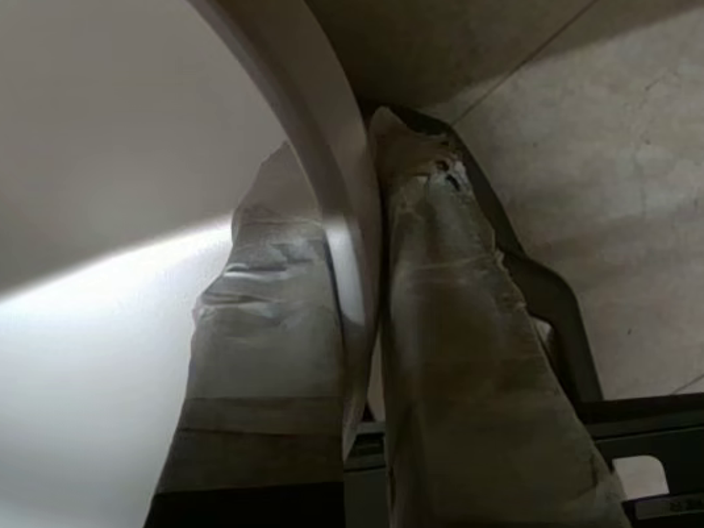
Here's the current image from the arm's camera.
i need the depth for point 607,298
Answer in mm.
Point 607,298 sits about 763 millimeters away.
please estimate depth for point 142,310
Answer in mm.
The depth is 135 millimeters.
Estimate the camera's range to point 703,516. Answer in mm.
The camera is 287 millimeters from point 703,516.
Is point 432,208 at a shallower depth than point 99,448?
yes
Does point 637,16 lie farther from the camera than point 95,503?
yes
Estimate how far point 142,310 lies from point 637,16 in the physical scene. Answer in mm.
Approximately 580 millimeters.
